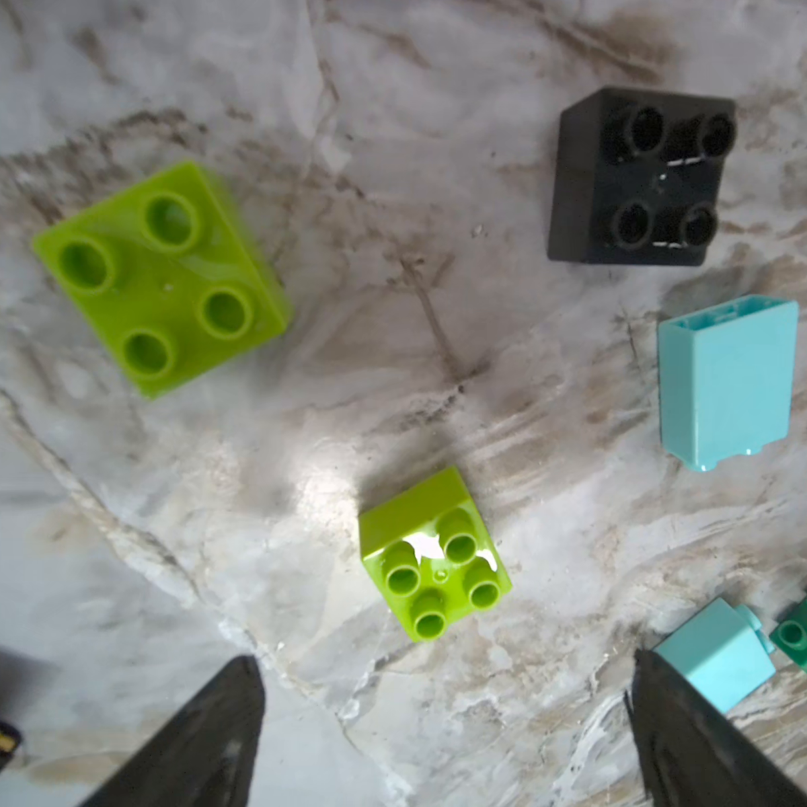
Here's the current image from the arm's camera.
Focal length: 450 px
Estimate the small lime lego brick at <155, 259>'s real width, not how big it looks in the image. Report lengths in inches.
1.3 inches.

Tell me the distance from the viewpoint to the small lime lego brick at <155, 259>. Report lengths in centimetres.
8.2 centimetres.

